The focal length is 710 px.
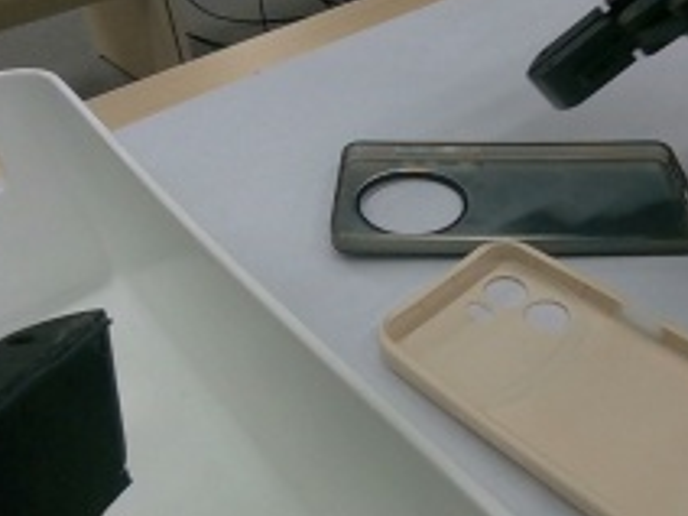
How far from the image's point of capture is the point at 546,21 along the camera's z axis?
50.1cm

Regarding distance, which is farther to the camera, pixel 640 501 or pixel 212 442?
pixel 212 442

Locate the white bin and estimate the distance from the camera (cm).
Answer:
[206,430], 24.8 cm

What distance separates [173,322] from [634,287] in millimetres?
183

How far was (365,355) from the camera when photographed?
269mm

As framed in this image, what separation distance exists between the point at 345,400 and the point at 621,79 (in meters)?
0.355

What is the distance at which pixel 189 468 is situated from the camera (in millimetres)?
236

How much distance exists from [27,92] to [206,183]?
0.391 feet

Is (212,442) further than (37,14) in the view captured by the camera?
No

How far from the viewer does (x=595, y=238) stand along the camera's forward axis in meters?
0.302

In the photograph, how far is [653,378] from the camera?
244 millimetres

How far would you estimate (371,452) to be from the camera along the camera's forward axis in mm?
146

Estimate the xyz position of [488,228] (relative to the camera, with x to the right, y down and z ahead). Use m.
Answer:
(0.066, -0.013, 0.316)

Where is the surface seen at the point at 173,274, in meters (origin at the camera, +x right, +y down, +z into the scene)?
(-0.051, 0.005, 0.218)

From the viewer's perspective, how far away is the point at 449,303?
285 millimetres

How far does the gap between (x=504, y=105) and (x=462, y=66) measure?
0.195ft

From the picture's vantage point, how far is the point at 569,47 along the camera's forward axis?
0.289 m

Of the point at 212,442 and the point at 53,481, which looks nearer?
the point at 53,481
